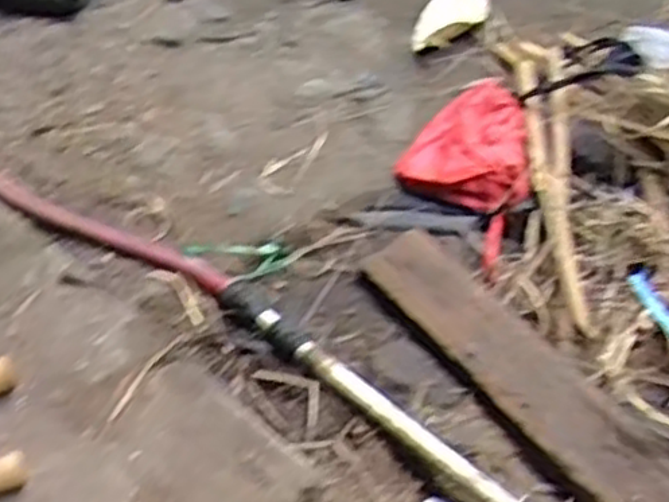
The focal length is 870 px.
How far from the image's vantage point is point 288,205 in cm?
105.8

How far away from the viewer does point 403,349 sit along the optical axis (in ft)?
2.929

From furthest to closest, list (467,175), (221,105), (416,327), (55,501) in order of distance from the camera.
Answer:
(221,105) → (467,175) → (416,327) → (55,501)

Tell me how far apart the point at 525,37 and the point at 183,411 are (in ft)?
2.600

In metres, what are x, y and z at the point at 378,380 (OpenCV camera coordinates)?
(0.043, 0.125, 0.851)

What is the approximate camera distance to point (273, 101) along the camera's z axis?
3.973ft

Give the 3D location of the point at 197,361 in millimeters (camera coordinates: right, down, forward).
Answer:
(-138, 111, 882)

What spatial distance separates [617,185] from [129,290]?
0.575 m

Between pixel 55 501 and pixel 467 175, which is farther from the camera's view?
pixel 467 175

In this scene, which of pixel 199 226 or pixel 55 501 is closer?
pixel 55 501

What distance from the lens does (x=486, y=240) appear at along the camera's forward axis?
3.248ft

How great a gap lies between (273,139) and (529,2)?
1.920 feet

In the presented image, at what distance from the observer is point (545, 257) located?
36.51 inches

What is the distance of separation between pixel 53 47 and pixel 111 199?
1.284 ft

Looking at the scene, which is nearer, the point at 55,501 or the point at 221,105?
the point at 55,501

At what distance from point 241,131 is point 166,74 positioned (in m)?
0.181

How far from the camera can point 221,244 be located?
997 millimetres

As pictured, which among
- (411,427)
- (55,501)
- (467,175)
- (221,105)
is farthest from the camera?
(221,105)

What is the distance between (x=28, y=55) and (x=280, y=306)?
63.5 centimetres

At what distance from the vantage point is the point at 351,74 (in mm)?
1250

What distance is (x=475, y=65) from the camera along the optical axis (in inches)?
47.87

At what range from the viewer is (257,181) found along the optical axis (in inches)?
43.23

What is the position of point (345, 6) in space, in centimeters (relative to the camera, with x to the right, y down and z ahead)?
(1.7, -39.6, 140.1)
